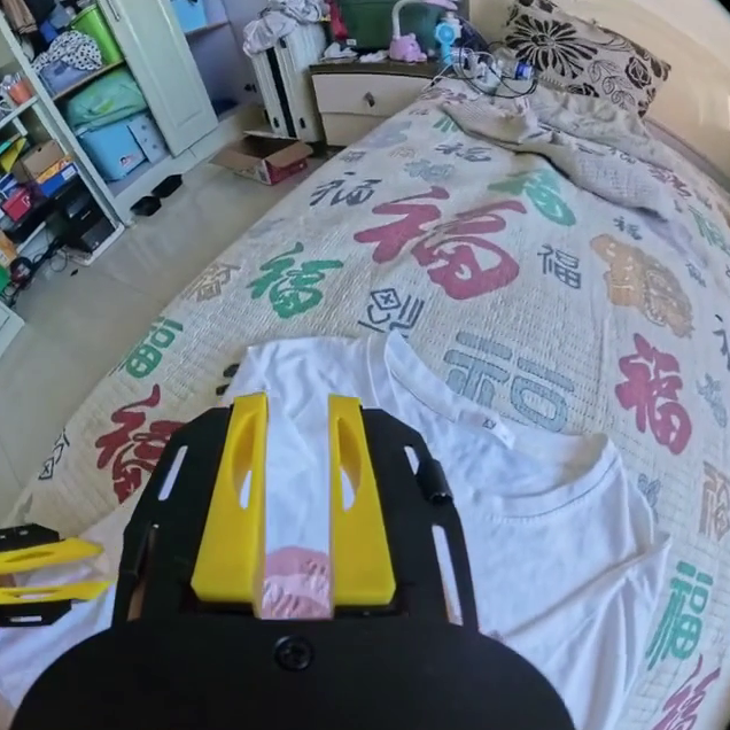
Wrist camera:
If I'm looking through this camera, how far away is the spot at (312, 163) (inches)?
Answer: 53.7 in
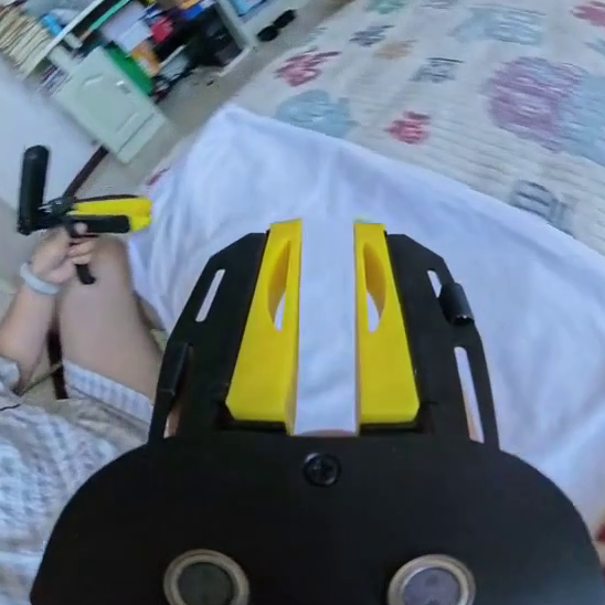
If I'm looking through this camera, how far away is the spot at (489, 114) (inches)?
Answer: 9.5 in
